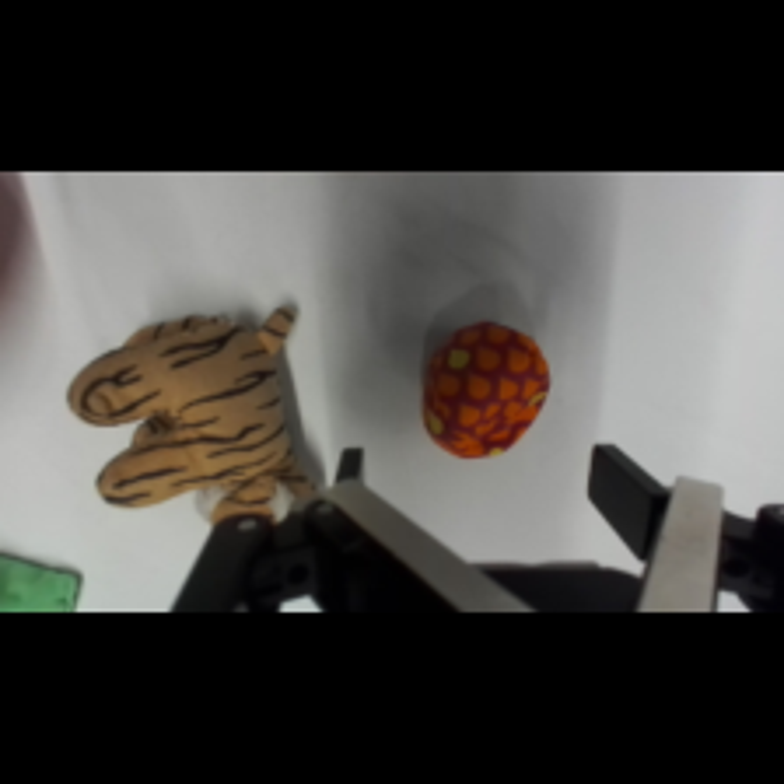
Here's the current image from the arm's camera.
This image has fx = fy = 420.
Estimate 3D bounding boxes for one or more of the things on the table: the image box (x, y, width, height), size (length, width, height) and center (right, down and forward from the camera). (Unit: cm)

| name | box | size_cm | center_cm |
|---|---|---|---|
| tiger plush toy | [70, 308, 245, 217] | [9.4, 7.6, 7.5] | [-8.5, 1.4, 20.4] |

